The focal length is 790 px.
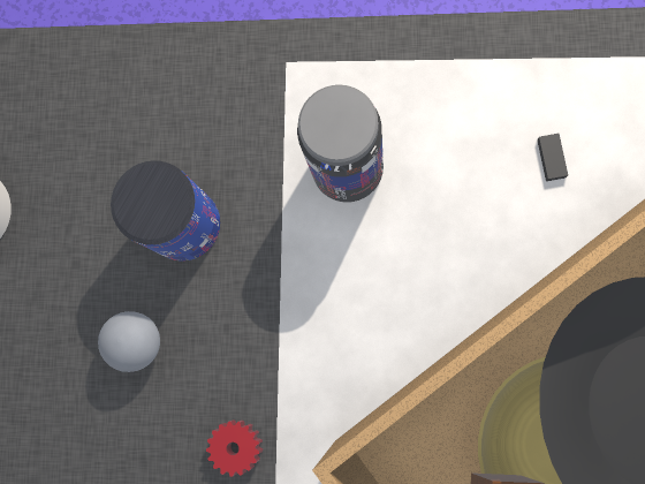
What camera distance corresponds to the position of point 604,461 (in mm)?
572

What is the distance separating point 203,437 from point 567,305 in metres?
0.367

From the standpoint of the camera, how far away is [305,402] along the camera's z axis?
74.7 cm

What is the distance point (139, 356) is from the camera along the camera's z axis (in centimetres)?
72.1

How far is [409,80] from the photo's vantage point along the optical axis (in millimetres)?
788

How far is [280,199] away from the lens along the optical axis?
0.781 metres

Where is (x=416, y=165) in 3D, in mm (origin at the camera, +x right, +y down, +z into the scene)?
(92, -75, 774)

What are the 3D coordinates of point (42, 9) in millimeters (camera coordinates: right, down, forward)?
(-603, -498, 1711)

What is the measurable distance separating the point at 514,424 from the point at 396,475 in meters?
0.118

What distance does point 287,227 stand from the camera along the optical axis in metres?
0.775

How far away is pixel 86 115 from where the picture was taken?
2.665 feet

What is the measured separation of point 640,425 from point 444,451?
0.644ft

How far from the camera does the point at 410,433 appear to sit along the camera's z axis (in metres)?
0.731
